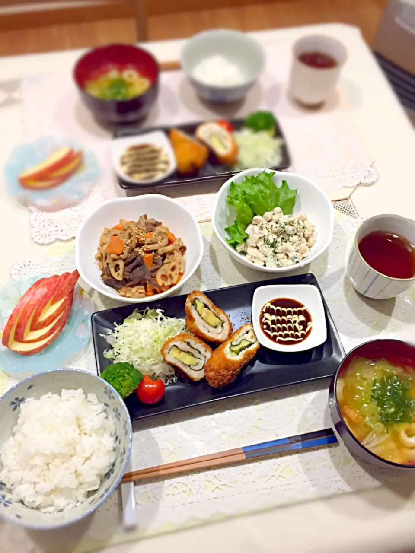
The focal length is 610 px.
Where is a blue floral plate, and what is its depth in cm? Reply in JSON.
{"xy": [55, 192], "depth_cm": 78.7}
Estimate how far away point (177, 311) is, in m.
0.688
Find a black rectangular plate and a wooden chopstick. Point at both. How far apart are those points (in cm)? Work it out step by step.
Black rectangular plate: at (251, 373), depth: about 65.3 cm
Wooden chopstick: at (237, 454), depth: about 62.1 cm
Offset in the image plane: about 7.9 cm
Depth offset = 65.3 - 62.1 = 3.2 cm
Distance = sqrt(offset in the image plane^2 + depth offset^2) = sqrt(7.9^2 + 3.2^2) = 8.5 cm
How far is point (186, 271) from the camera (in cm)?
70.3
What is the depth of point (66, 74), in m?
0.925
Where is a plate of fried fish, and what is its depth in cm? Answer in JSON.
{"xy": [205, 347], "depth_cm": 65.8}
